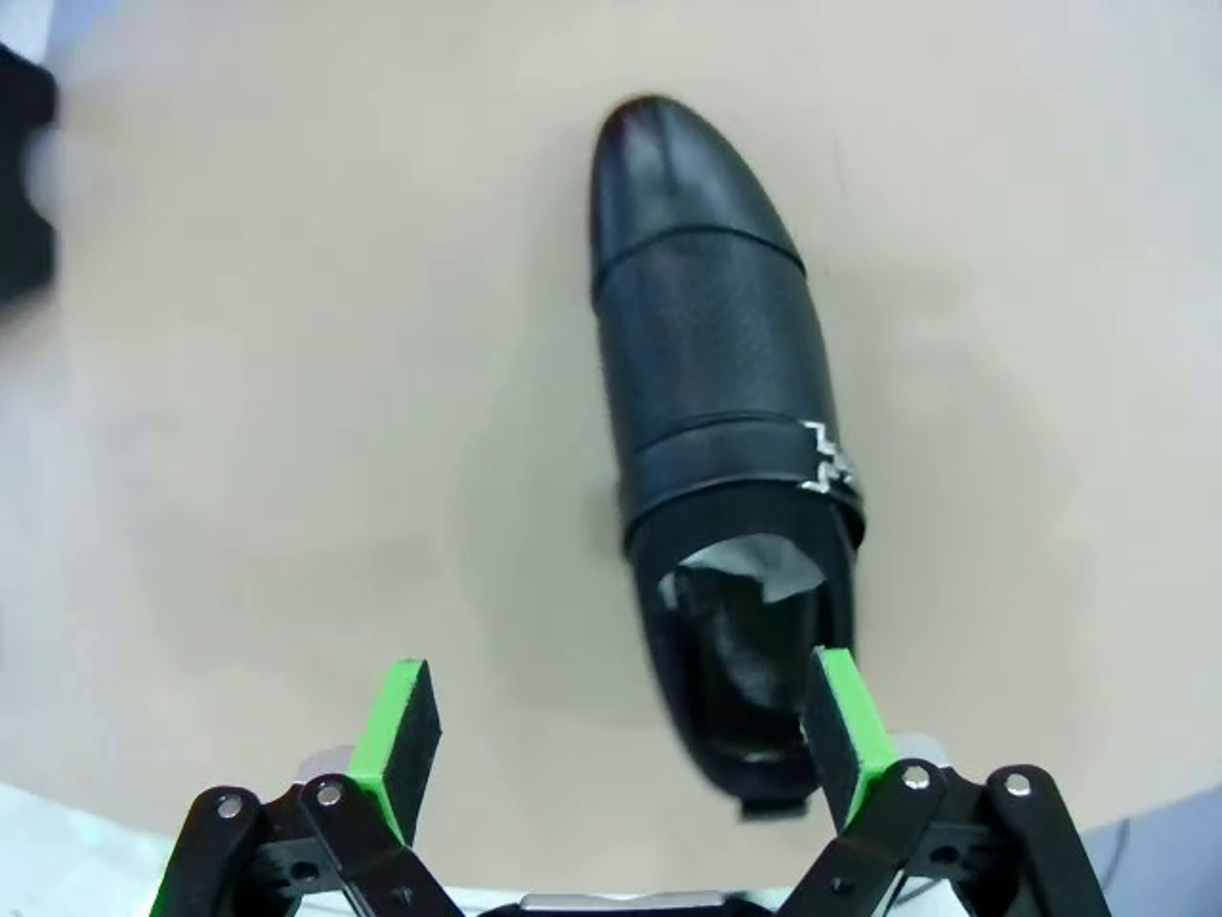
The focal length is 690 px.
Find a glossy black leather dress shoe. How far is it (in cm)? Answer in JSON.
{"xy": [739, 497], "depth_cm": 20.1}
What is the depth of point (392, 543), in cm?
32.0
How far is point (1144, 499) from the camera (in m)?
0.266
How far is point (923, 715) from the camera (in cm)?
29.8
